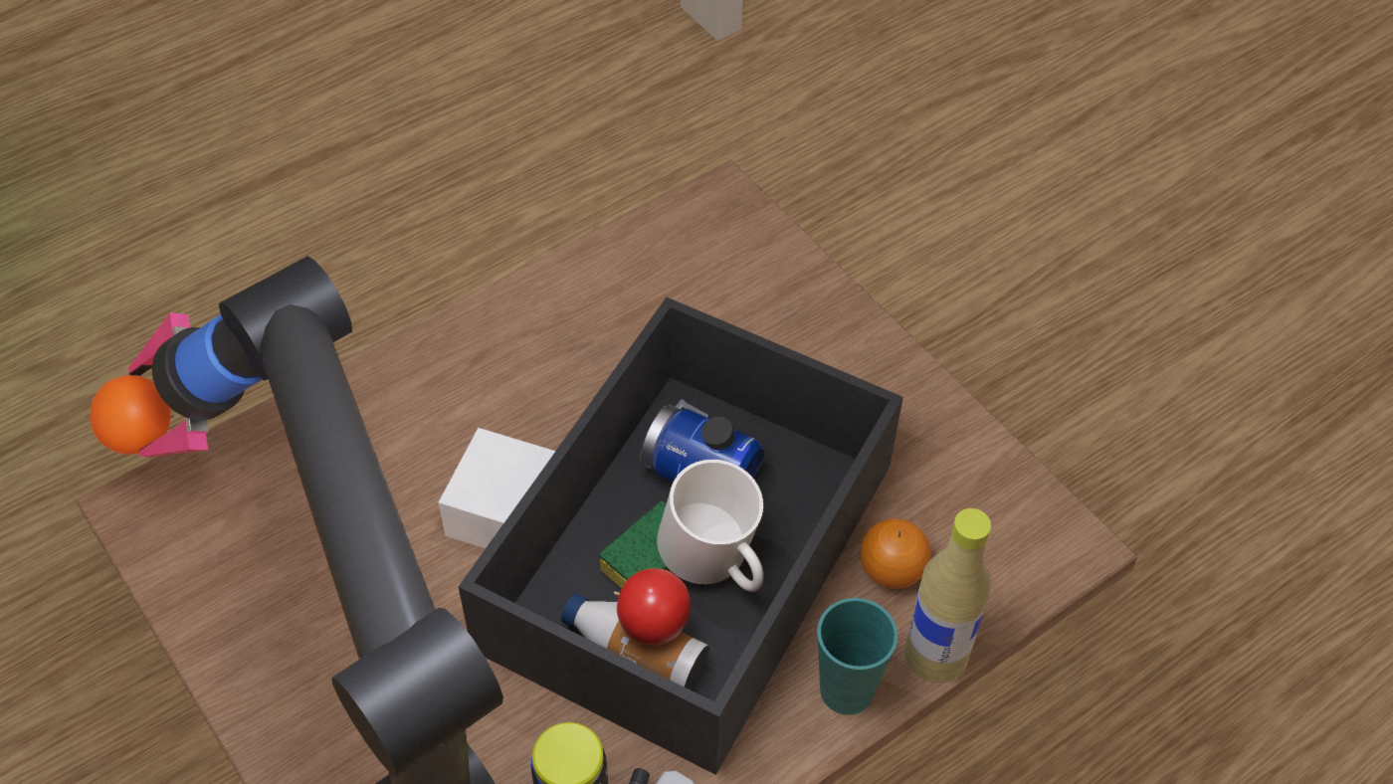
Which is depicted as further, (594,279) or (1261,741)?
(1261,741)

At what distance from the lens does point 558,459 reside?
151.7 centimetres

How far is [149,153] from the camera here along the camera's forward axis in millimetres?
3063

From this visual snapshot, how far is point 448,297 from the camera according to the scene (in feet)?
9.39

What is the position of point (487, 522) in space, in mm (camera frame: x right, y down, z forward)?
(-200, 125, 1554)

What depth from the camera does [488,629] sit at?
147.3 cm

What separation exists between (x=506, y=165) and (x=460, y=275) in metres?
0.28

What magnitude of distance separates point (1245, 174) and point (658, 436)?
6.147ft

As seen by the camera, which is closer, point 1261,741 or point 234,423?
point 234,423

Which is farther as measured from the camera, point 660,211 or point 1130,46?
point 1130,46

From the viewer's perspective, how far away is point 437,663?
3.405ft

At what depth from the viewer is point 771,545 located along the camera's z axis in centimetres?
160.0

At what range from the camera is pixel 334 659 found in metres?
1.52

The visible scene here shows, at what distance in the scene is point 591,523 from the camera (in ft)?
5.29

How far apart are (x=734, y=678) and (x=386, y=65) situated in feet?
7.00

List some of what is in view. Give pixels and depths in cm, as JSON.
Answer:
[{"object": "cap", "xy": [717, 433], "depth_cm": 157.1}, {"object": "bottle", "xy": [950, 602], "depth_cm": 140.3}]

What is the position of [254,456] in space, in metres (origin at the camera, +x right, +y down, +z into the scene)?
(-0.451, 0.065, 1.660)

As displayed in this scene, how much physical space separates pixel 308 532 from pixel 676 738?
17.04 inches
